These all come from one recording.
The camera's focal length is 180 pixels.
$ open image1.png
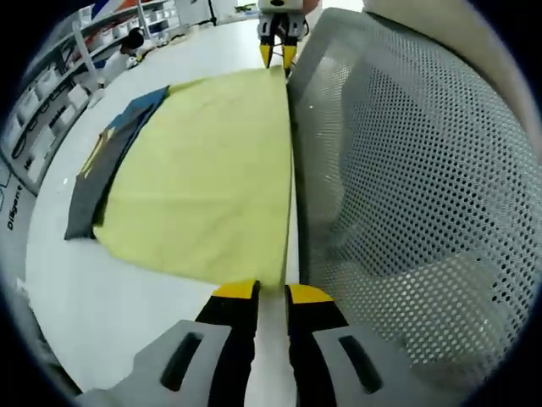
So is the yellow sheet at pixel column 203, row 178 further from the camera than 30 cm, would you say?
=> no
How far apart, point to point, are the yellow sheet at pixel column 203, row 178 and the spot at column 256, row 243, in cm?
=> 9 cm
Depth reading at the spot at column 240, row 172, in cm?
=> 18 cm
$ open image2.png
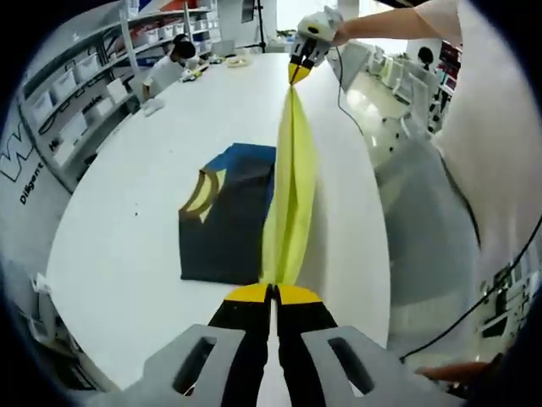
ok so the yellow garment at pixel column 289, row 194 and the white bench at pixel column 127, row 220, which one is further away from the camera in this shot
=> the white bench
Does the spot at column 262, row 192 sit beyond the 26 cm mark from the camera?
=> yes
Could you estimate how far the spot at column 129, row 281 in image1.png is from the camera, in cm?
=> 13 cm
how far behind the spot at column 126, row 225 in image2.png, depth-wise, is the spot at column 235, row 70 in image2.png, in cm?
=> 63 cm
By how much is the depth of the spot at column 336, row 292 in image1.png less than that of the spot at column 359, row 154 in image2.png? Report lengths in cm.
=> 33 cm
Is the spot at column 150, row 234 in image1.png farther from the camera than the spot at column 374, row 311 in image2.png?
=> no
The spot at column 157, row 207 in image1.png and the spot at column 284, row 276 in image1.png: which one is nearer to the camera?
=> the spot at column 284, row 276 in image1.png
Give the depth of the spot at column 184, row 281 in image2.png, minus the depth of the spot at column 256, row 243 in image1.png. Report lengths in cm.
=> 14 cm
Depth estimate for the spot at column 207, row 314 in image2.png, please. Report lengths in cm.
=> 25 cm
